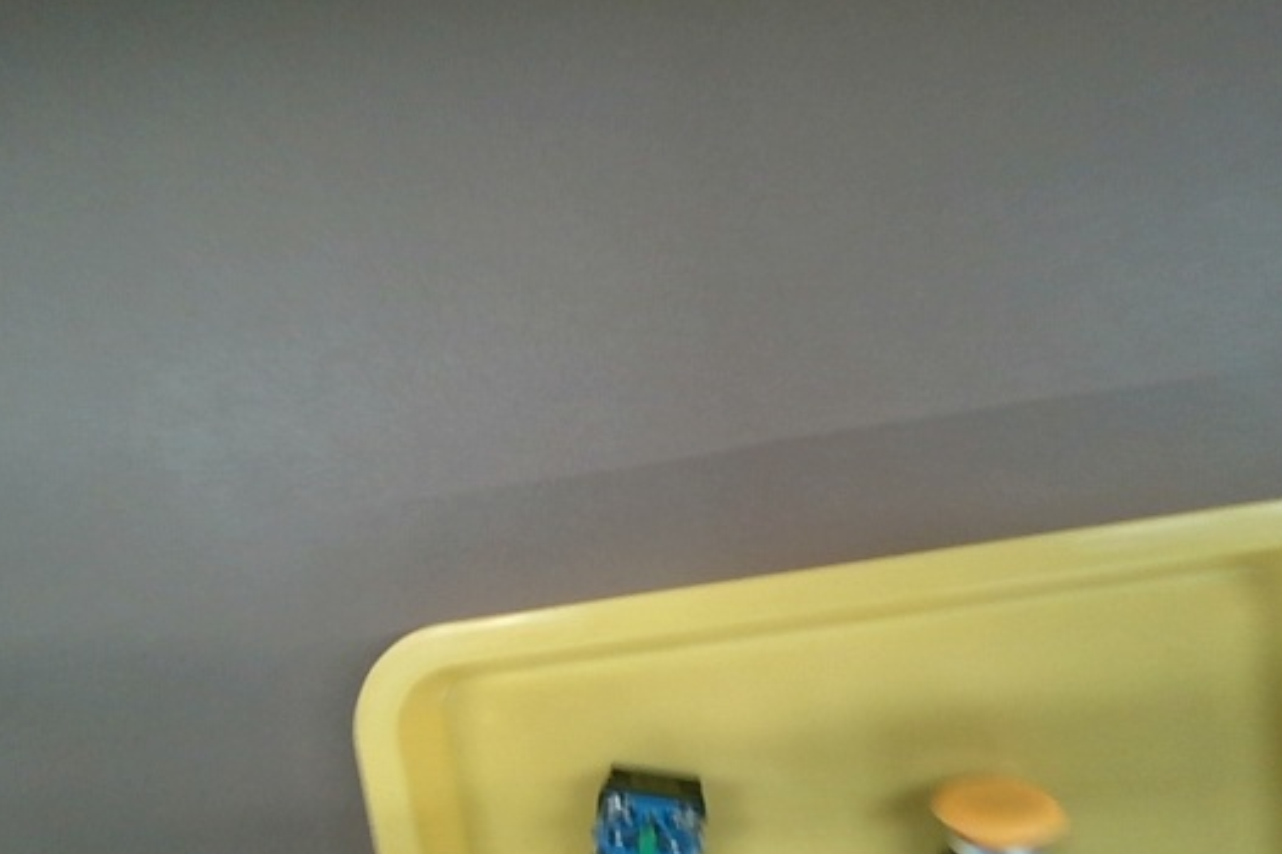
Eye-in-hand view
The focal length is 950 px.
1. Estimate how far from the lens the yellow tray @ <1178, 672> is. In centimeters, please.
It's about 31.4 cm away.
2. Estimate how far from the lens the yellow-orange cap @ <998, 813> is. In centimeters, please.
It's about 30.0 cm away.
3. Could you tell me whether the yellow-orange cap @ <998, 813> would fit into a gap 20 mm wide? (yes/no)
no
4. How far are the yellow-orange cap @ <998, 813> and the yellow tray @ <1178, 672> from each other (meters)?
Just about 0.081 m.
